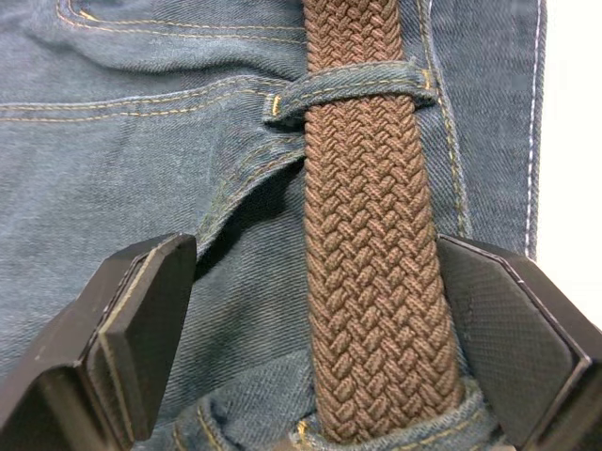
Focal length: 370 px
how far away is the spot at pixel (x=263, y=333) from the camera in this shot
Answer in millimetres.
Approx. 95 millimeters.
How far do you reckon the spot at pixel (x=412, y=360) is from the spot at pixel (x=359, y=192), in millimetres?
Approx. 39 millimeters.
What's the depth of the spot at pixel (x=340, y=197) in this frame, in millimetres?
Approx. 89 millimeters.
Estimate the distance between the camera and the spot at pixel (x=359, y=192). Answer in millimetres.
Approx. 88 millimeters.
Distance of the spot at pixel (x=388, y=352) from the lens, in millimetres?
Approx. 77 millimeters.
